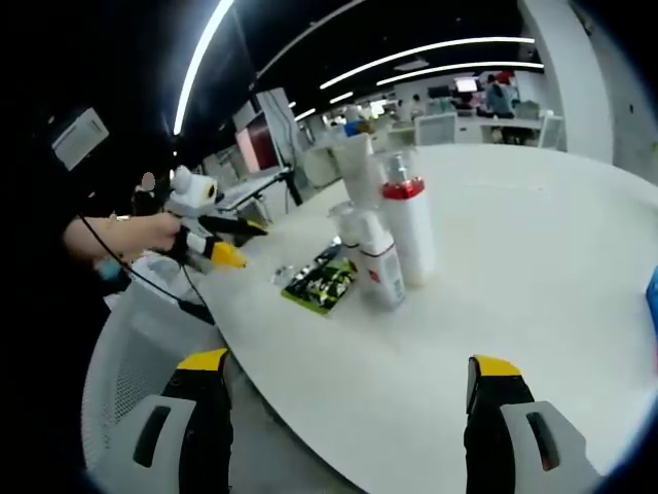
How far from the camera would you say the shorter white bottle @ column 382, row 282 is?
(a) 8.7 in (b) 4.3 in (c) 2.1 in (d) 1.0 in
a
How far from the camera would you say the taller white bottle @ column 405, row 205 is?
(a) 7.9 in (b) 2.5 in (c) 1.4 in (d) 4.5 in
a
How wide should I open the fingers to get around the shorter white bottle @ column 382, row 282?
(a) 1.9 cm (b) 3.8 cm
b
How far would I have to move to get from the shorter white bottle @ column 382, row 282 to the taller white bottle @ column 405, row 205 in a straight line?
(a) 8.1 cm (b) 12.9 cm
a
